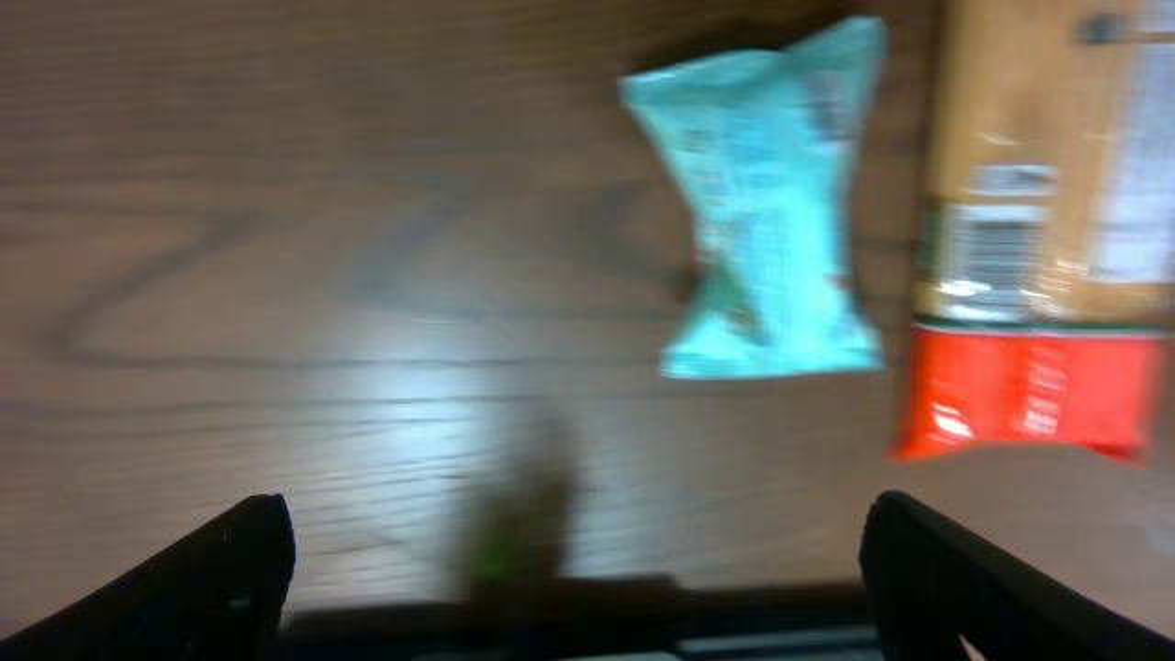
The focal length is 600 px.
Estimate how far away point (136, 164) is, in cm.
23.6
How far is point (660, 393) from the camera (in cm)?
26.3
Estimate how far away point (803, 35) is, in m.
0.224
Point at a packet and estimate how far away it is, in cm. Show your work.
Position in the image: (748, 112)
Edges: (751, 51), (776, 375)
Span in the image = sqrt((776 - 751)^2 + (375 - 51)^2) = 325 px
True span: about 11.6 cm
Distance from the camera = focal length * true span / span in the image = 600 * 11.6 / 325 = 21.4 cm
